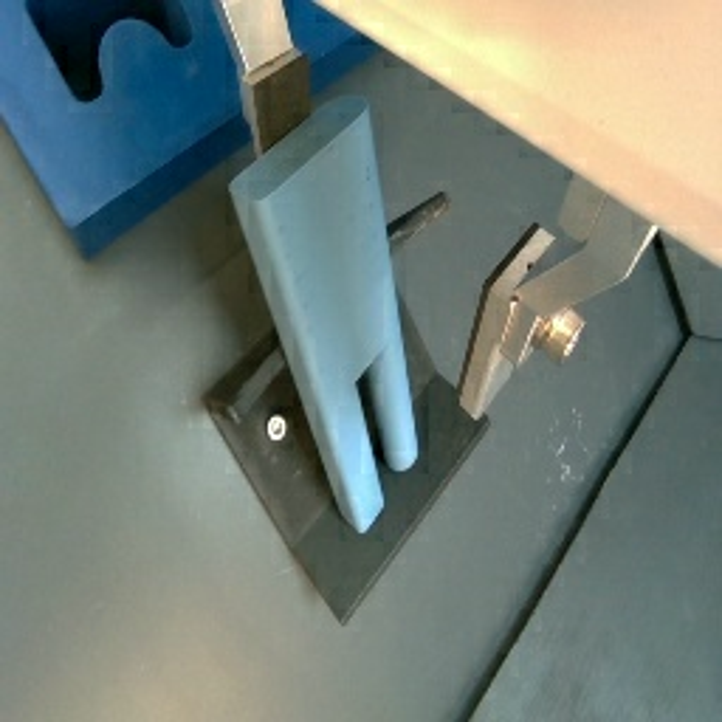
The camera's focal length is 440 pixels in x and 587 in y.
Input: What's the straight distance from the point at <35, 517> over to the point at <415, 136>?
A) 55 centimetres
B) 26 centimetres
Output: B) 26 centimetres
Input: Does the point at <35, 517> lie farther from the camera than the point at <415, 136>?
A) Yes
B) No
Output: B) No
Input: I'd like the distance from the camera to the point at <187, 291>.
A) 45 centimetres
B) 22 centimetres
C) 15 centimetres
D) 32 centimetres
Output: B) 22 centimetres
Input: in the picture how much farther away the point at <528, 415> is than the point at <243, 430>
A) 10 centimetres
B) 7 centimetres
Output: A) 10 centimetres
